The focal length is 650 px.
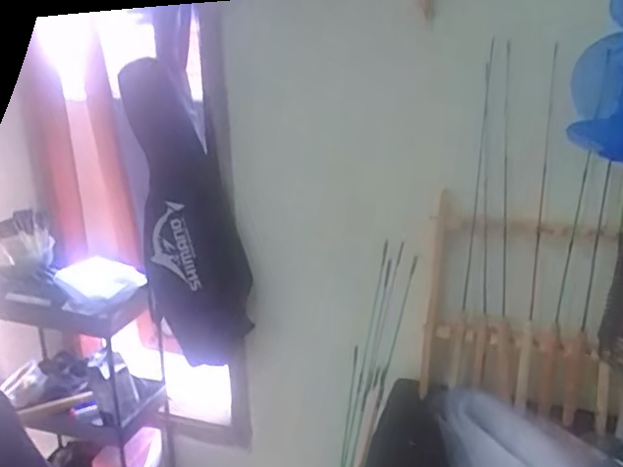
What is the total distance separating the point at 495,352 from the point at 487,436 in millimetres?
181

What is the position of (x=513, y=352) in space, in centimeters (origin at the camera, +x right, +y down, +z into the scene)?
(35.0, 20.7, 112.8)

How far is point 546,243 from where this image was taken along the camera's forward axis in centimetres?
109.9

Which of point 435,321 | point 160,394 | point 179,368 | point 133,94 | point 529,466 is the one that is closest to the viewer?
point 529,466

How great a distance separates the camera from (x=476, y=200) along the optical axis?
107.0 cm

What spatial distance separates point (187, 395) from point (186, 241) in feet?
1.76

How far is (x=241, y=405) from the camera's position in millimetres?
1412

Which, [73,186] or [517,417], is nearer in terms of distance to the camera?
[517,417]

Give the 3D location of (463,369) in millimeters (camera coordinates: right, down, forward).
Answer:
(276, 248, 1184)

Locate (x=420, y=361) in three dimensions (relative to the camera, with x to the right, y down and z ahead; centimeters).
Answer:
(20.3, 24.0, 121.9)

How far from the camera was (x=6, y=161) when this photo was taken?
1.34 meters

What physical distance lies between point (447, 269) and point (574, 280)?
25.0 centimetres

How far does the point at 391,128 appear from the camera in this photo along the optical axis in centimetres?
110.3

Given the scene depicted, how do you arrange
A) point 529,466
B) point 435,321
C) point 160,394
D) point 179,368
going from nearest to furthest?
1. point 529,466
2. point 435,321
3. point 160,394
4. point 179,368

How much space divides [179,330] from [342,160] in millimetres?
483

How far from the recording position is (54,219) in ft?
4.62

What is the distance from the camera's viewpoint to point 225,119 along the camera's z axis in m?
1.23

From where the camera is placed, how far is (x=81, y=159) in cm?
157.3

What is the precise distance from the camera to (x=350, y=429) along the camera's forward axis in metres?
0.61

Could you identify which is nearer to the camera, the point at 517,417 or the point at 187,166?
the point at 517,417

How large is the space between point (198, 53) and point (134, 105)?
0.534 ft

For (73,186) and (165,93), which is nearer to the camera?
(165,93)

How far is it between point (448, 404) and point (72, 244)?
3.050 ft
